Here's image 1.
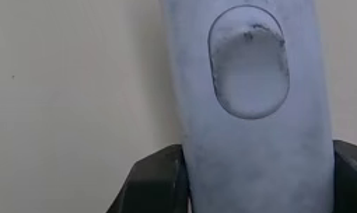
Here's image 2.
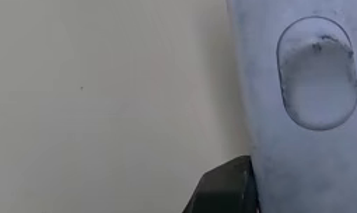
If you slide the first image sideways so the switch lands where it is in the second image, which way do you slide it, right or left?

right

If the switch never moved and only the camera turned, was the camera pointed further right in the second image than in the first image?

no

